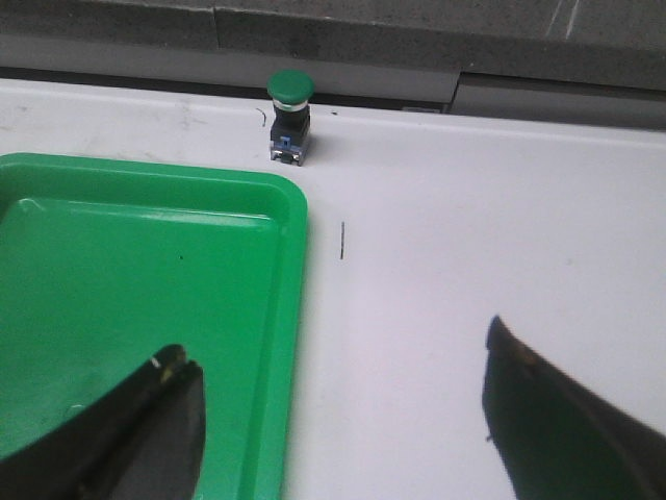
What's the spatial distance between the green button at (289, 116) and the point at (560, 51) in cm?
24
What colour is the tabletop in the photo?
The tabletop is white.
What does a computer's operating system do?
It manages the computer's hardware and lets other programs run on it.
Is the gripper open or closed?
It is open.
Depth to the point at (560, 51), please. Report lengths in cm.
45
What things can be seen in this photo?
A tray, a small object with a round top, a tabletop and two gripper fingers.
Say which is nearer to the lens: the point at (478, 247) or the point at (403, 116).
point at (478, 247)
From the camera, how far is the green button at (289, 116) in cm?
42
